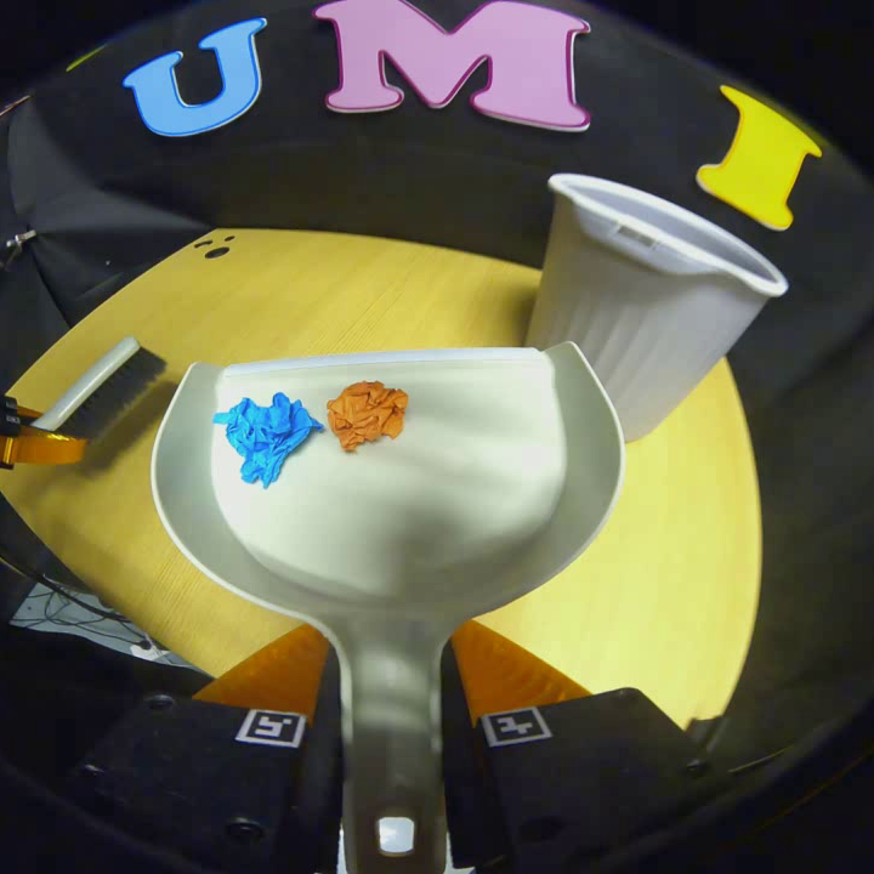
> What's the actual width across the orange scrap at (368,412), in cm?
4.0
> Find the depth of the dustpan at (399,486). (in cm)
17.1
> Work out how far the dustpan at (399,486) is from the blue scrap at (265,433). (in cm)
7.2
